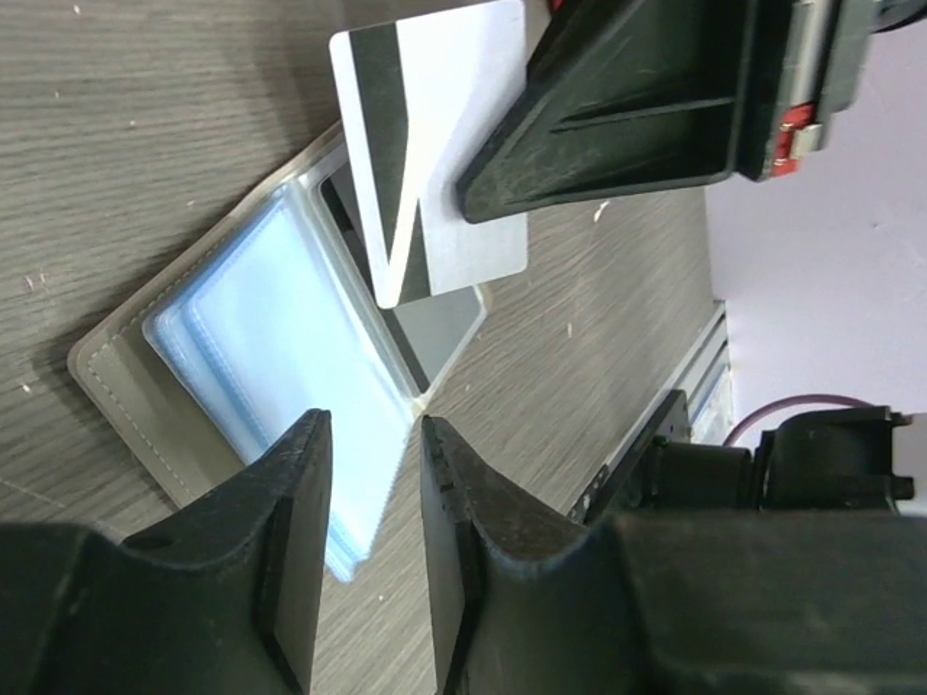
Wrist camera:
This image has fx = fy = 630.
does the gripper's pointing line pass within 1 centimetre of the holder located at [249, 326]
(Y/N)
N.
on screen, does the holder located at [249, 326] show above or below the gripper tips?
Above.
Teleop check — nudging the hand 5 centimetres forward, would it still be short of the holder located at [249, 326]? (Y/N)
N.
